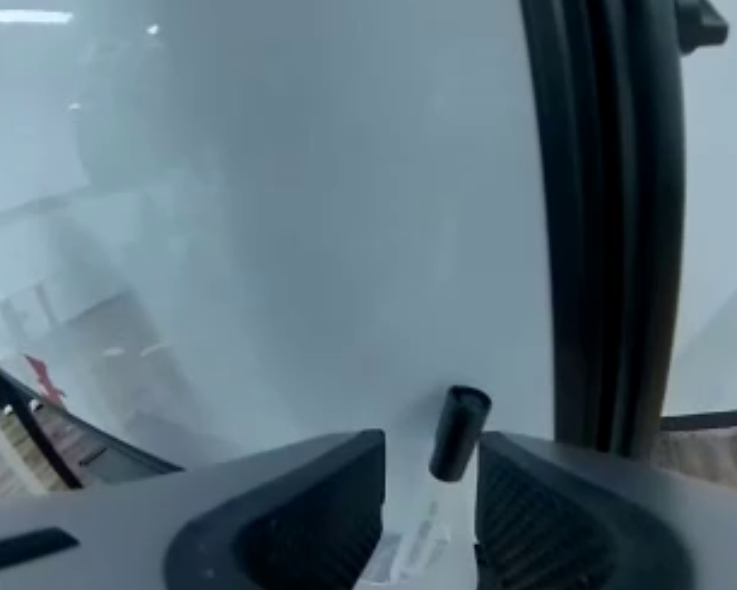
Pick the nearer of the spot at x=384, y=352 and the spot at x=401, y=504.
The spot at x=384, y=352.

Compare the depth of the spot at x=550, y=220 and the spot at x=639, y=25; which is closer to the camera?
The spot at x=639, y=25.

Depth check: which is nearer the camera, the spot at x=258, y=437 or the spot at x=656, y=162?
The spot at x=656, y=162.

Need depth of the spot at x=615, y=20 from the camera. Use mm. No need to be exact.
65 millimetres.

